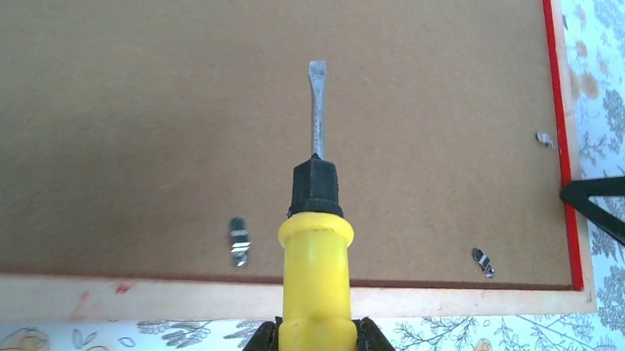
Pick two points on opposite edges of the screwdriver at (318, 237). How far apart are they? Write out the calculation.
Real size ≈ 1.9 cm
Edges: (278, 237), (353, 237)
Size in the image = 353 − 278 = 75 px
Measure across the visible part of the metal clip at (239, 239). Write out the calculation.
Real size ≈ 2.4 cm
Edges: (237, 217), (242, 266)
Size in the image = √((242 − 237)² + (266 − 217)²) = 49 px
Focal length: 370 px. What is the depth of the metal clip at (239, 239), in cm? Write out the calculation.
Distance from the camera = focal length × real size ÷ size in the image = 370 × 2.4 ÷ 49 = 18.1 cm
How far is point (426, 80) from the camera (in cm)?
24.7
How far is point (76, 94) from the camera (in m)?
0.16
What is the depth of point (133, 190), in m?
0.17
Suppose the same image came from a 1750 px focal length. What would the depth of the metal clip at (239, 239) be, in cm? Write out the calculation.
Distance from the camera = focal length × real size ÷ size in the image = 1750 × 2.4 ÷ 49 = 85.7 cm
